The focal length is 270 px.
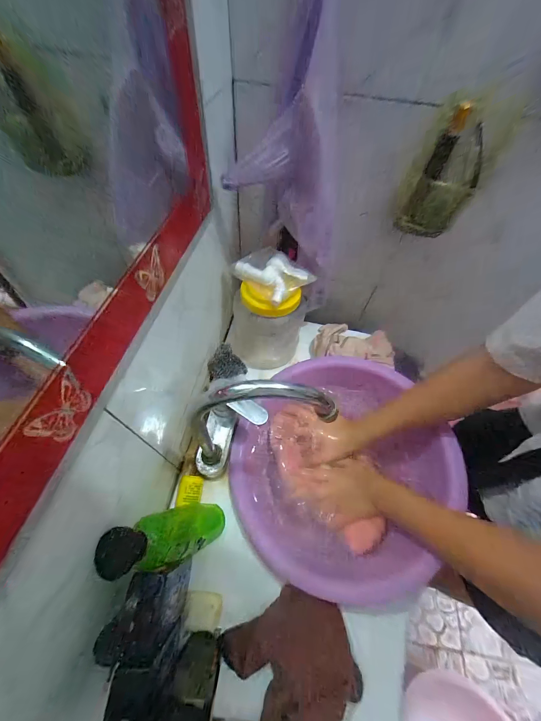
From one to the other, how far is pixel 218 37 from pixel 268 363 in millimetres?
478

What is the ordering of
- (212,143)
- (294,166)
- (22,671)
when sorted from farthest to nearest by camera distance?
(294,166) > (212,143) > (22,671)

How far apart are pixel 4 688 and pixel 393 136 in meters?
0.708

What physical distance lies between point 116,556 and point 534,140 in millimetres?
711

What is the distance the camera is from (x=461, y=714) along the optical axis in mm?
722

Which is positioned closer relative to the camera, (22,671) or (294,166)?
(22,671)

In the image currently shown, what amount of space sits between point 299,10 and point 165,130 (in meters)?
0.193

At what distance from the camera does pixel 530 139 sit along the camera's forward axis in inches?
14.20

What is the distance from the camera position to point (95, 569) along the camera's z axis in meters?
0.237

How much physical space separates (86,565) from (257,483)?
254mm

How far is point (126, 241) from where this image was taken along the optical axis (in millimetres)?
478

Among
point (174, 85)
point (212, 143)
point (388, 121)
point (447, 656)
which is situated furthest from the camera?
point (447, 656)

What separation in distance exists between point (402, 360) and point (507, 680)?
1170 millimetres

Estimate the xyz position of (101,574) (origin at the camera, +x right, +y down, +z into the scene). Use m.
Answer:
(-0.148, 0.189, 0.239)

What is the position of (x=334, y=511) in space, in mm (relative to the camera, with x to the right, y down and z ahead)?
(99, 235, 413)

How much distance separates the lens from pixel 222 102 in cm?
36.5

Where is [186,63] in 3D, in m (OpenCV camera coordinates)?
(-0.078, -0.275, 0.249)

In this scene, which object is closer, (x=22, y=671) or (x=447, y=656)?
(x=22, y=671)

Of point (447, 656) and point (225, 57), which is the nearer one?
point (225, 57)

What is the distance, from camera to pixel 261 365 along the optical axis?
55.9cm

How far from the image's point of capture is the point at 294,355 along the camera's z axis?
0.571 m

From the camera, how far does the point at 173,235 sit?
17.64 inches

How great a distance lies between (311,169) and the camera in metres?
0.506
